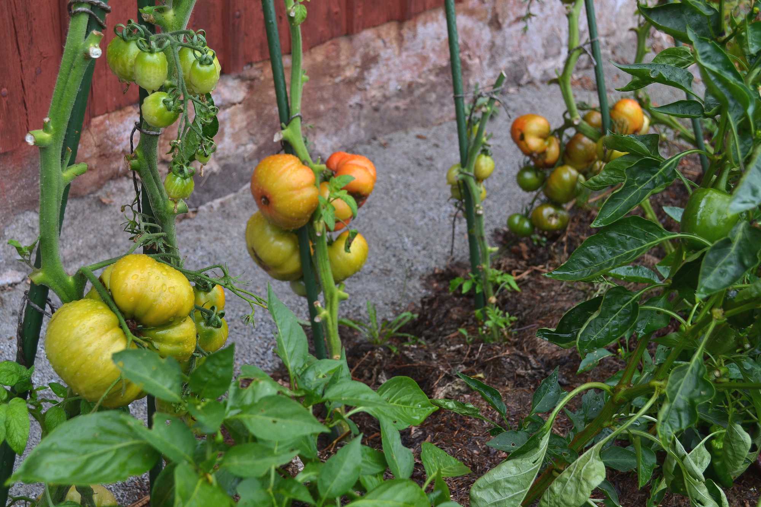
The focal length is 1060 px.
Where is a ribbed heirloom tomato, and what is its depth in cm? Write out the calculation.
Location: (89, 352)
Edge pixels: (65, 304), (116, 406)
Span in the image = √((116 - 65)² + (406 - 304)²) = 114 px
Physical span ≈ 9.8 cm
Depth = focal length × physical span / span in the image = 1060 × 9.8 / 114 = 91.1 cm
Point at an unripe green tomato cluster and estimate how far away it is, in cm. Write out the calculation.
Location: (478, 173)
Edge pixels: (449, 189), (493, 162)
Span in the image = √((493 - 449)² + (189 - 162)²) = 52 px
Physical span ≈ 7.7 cm
Depth = focal length × physical span / span in the image = 1060 × 7.7 / 52 = 157.0 cm
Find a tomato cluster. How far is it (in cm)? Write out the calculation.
Location: (145, 318)
Edge pixels: (51, 364), (218, 286)
Span in the image = √((218 - 51)² + (364 - 286)²) = 184 px
Physical span ≈ 16.3 cm
Depth = focal length × physical span / span in the image = 1060 × 16.3 / 184 = 93.9 cm
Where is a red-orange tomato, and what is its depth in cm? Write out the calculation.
Location: (284, 190)
Edge pixels: (269, 155), (300, 226)
Span in the image = √((300 - 269)² + (226 - 155)²) = 77 px
Physical span ≈ 8.9 cm
Depth = focal length × physical span / span in the image = 1060 × 8.9 / 77 = 122.5 cm
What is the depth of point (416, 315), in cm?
175.6
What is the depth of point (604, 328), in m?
0.964
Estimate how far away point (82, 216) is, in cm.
180.1
